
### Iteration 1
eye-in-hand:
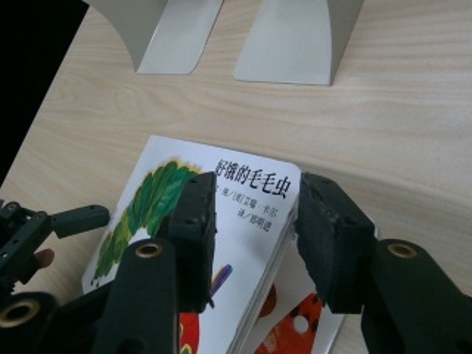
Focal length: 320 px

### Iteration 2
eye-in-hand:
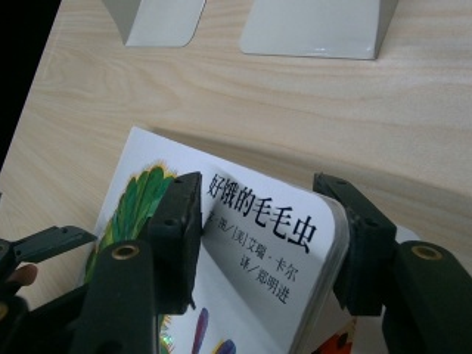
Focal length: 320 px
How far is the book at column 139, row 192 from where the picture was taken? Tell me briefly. It's roughly 174 millimetres from the lens.
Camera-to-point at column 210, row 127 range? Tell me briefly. 194 millimetres.
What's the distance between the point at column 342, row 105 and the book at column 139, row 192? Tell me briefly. Looks like 112 millimetres.
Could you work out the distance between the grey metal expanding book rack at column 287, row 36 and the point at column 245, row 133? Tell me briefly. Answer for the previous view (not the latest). That's roughly 79 millimetres.
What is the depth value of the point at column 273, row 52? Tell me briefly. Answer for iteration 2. Depth: 176 millimetres.
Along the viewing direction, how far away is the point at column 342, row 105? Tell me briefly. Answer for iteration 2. Maybe 147 millimetres.
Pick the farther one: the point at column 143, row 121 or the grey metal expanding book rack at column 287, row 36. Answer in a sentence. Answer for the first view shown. The point at column 143, row 121 is the more distant one.
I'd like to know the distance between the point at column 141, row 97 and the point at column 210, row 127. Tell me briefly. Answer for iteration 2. It comes to 83 millimetres.
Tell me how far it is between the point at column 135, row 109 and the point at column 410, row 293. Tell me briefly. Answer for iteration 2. It comes to 229 millimetres.
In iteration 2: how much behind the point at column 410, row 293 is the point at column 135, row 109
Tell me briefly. Around 185 millimetres deeper.
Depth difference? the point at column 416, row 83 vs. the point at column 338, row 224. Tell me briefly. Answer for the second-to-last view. Approximately 101 millimetres.
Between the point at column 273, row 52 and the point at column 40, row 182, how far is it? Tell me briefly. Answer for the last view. Somewhere around 275 millimetres.
